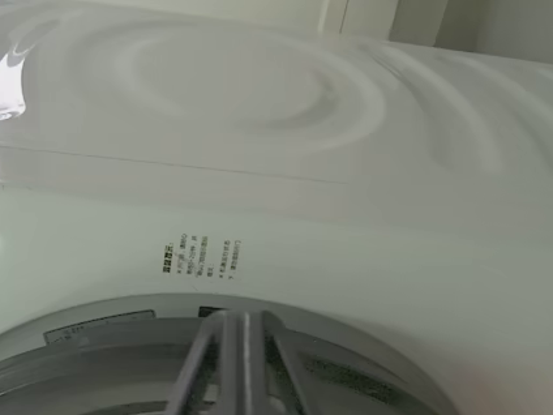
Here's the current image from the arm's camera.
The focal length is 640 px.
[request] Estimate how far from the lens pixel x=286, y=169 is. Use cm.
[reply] It's roughly 43.5 cm from the lens.
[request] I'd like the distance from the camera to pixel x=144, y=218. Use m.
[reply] Depth: 0.377 m.
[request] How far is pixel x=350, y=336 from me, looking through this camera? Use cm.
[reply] It's 40.7 cm away.
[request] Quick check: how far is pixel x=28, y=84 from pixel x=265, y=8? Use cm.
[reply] It's about 78.1 cm.
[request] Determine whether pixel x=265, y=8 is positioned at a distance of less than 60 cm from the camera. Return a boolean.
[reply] false
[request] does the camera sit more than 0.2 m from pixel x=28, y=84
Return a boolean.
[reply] true
